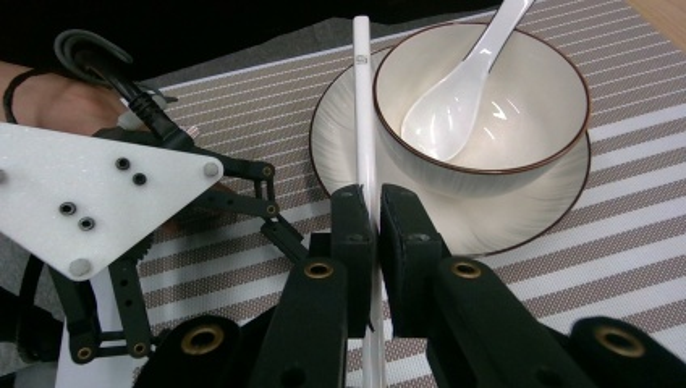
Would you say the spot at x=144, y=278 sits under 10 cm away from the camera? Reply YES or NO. NO.
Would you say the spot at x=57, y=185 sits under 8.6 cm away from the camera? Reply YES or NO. NO.
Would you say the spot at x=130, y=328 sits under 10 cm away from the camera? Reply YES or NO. NO.
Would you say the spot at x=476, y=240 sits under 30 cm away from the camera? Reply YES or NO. YES.
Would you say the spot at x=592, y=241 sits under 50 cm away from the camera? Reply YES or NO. YES.
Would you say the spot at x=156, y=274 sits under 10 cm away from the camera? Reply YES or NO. NO.
